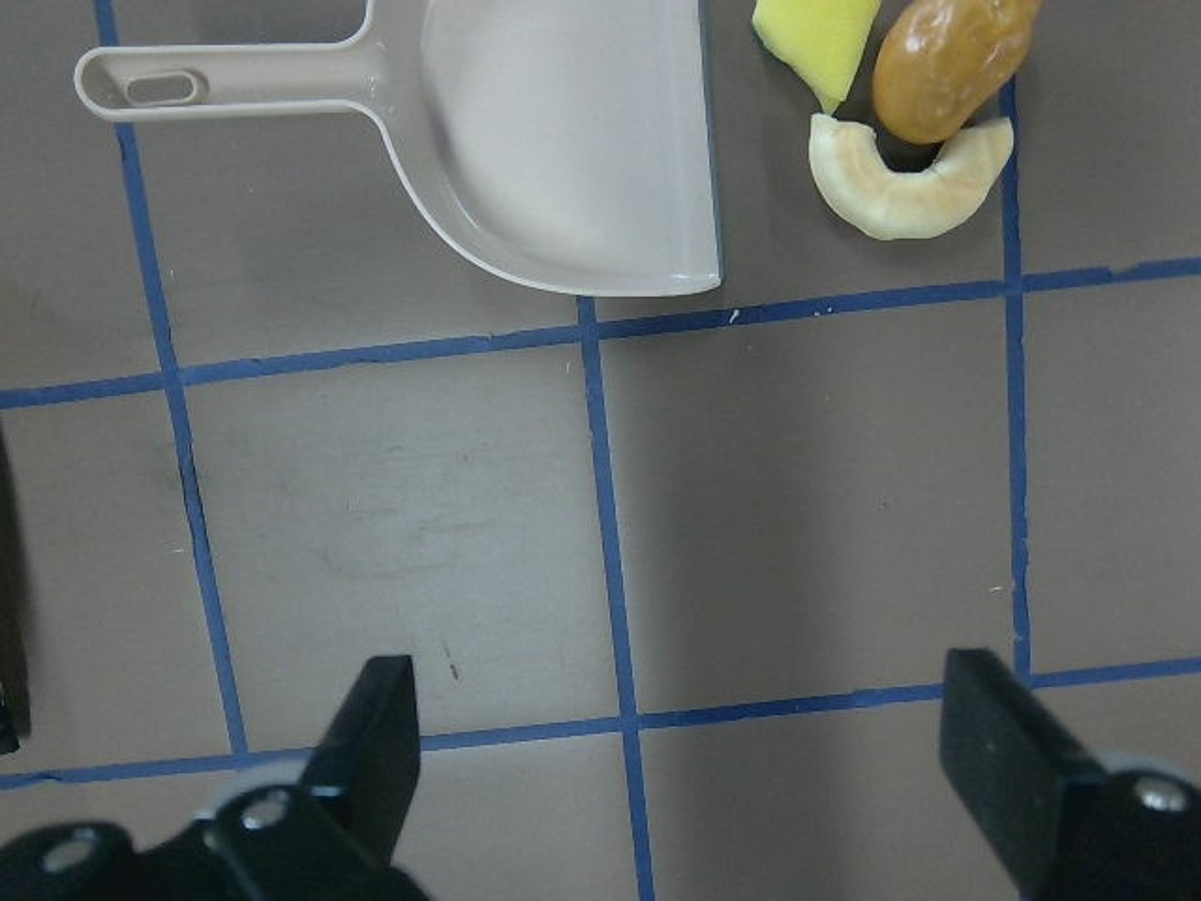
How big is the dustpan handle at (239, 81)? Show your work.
Real span ≈ 13.7 cm
Opposite edges: (75, 85), (383, 78)
Apparent span = √((383 - 75)² + (85 - 78)²) = 308 px
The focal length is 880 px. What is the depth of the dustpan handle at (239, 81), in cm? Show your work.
Distance = focal length × real span / apparent span = 880 × 13.7 / 308 = 39.1 cm
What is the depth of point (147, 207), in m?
0.481
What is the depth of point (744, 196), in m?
0.484
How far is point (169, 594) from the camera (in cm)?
51.8
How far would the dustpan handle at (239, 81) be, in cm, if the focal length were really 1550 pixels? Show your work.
Distance = focal length × real span / apparent span = 1550 × 13.7 / 308 = 68.9 cm
